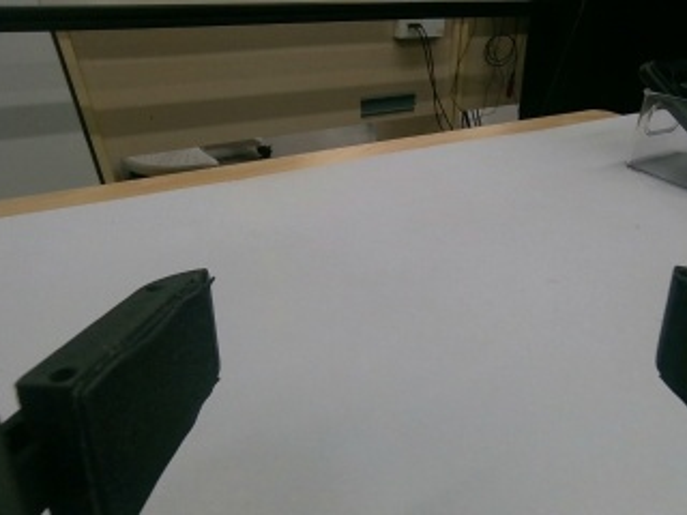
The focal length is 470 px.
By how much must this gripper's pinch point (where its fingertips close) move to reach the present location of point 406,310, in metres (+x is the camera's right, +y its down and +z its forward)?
(0.015, 0.022, 0.147)

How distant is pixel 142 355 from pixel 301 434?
13.5 centimetres

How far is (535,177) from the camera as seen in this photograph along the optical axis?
41.8 cm

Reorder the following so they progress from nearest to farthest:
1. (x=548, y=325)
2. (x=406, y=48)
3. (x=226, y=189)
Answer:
(x=548, y=325) → (x=226, y=189) → (x=406, y=48)

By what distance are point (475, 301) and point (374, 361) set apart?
75 mm

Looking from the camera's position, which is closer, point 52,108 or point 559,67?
point 52,108

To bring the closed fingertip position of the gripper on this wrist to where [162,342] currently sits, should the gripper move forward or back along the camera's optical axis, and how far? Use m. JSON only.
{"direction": "back", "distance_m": 0.036}

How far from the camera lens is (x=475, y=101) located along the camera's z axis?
1.744 m

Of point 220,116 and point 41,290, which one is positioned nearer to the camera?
point 41,290

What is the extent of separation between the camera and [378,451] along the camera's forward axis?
0.183 m

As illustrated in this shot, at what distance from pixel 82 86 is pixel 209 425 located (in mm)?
1318

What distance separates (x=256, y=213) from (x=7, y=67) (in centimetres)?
113.6

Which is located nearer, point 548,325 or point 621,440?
point 621,440

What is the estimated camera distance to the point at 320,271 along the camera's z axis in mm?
296

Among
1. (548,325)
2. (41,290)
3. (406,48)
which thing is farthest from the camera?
(406,48)

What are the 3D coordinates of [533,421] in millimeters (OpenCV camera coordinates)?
(81, 70, 190)

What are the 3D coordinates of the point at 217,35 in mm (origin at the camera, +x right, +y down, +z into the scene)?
(-342, -612, 1315)

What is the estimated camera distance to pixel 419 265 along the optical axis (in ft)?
0.977

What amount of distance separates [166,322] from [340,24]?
152.6 cm

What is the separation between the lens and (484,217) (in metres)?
0.351

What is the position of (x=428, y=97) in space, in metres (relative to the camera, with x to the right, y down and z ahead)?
(0.308, -0.577, 1.659)

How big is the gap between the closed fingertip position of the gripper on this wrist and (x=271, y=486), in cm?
10.9

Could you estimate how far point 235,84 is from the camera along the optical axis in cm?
139.8

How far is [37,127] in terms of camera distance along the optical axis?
1.234m

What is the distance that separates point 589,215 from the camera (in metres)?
0.348

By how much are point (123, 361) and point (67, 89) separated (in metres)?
1.397

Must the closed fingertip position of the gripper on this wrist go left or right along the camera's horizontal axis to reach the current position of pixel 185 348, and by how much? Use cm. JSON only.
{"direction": "left", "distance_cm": 4.7}
